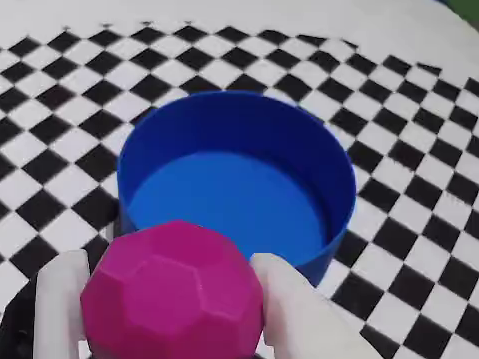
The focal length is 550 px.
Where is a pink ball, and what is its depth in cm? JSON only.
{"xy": [173, 296], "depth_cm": 9.8}
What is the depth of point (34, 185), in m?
0.264
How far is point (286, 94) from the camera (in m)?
0.321
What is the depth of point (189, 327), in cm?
9.5
